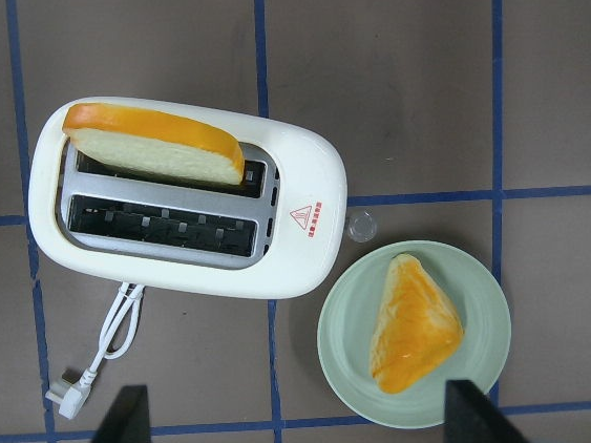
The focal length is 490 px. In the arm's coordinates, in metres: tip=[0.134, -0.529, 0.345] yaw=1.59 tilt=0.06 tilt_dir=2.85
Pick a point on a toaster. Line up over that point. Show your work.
Toaster: pixel (260, 237)
Where the gripper would land: (270, 286)
Error right in the picture ≈ -0.006 m
Error up in the picture ≈ 0.034 m
Picture right, in the arm's axes = (cos(yaw), sin(yaw)) = (cos(1.59), sin(1.59)) = (-0.019, 1.000)
Picture up, in the arm's axes = (-sin(yaw), cos(yaw)) = (-1.000, -0.019)
Move = error right × picture right + error up × picture up = -0.006 × (-0.019, 1.000) + 0.034 × (-1.000, -0.019) = (-0.034, -0.007) m
New position = tip + move = (0.134, -0.529) + (-0.034, -0.007) = (0.100, -0.536) m
Distance to move = √((-0.034)² + (-0.007)²) = 0.035 m
Lined up before the move (within 0.02 m)? 0.035 ≥ 0.02, so no
